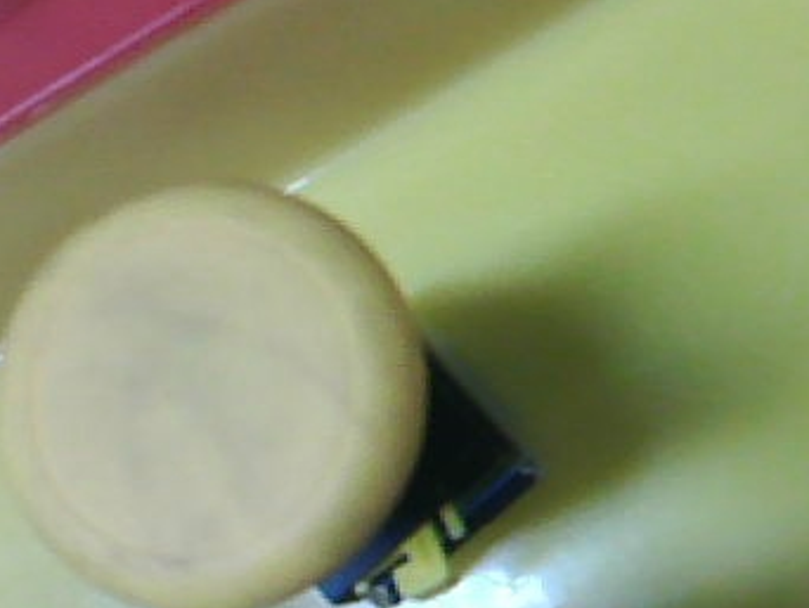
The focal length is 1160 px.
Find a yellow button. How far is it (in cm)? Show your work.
Location: (214, 372)
Opposite edges: (5, 398), (424, 398)
Span in pixels = 424 - 5 = 419 px
Actual span ≈ 3.8 cm
Depth = focal length · actual span / span in pixels = 1160 · 3.8 / 419 = 10.5 cm
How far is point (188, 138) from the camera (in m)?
0.167
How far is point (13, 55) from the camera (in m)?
0.158
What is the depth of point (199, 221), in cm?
10.7
